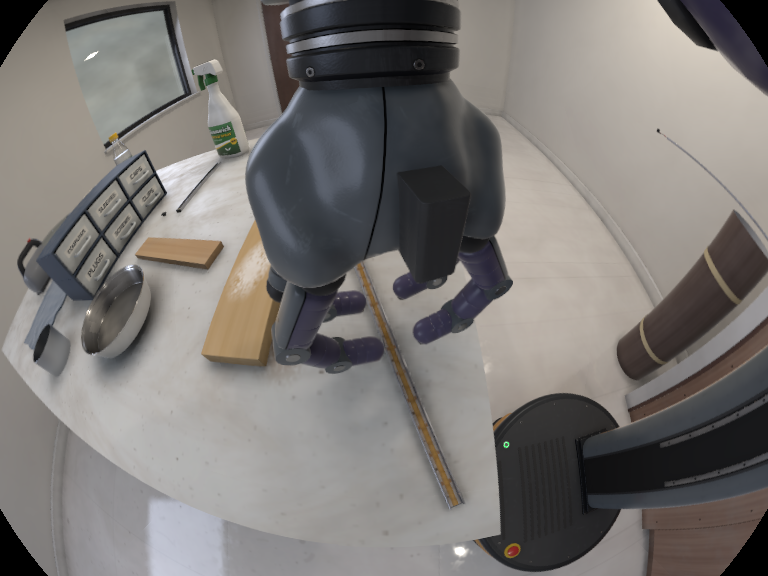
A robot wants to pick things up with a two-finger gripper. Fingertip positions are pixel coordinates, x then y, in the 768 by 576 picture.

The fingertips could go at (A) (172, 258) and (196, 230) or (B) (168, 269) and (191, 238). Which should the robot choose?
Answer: B

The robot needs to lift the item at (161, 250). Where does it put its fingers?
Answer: [[158, 269], [183, 236]]

